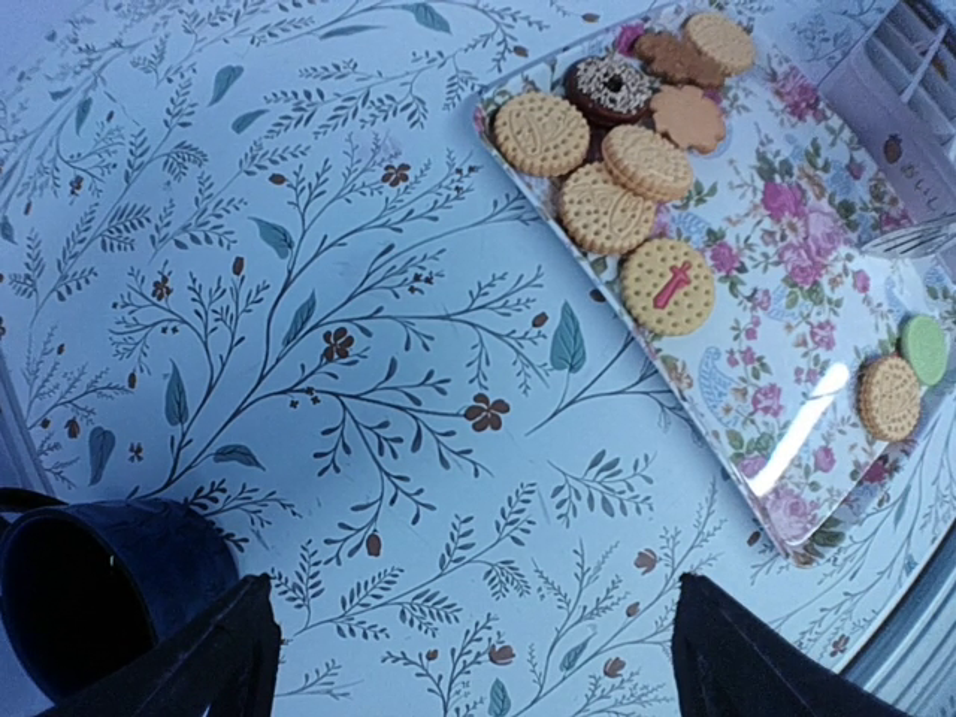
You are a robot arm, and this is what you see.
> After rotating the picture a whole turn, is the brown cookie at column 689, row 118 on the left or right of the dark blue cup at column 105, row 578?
Right.
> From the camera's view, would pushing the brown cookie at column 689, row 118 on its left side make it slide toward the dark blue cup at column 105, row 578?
No.
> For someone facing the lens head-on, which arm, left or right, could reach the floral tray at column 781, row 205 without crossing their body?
Left.
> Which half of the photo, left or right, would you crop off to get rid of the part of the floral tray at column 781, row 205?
Right.
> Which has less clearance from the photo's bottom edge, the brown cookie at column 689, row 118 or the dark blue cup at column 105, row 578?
The dark blue cup.
